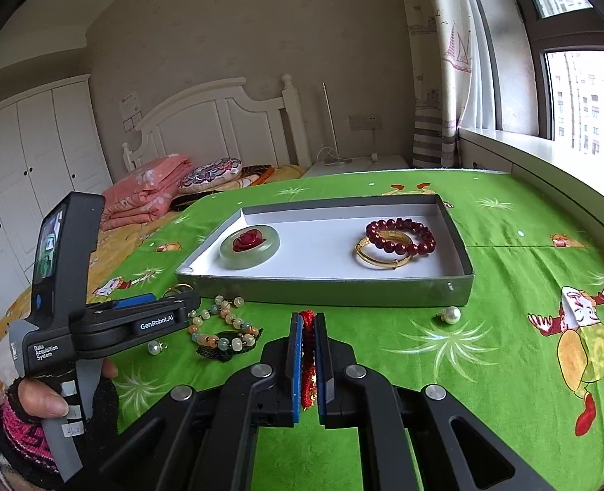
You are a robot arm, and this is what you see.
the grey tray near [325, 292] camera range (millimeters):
207
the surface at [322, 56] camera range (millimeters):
1135
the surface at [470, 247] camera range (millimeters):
240
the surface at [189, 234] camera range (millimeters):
439
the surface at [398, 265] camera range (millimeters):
236
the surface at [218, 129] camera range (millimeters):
1479
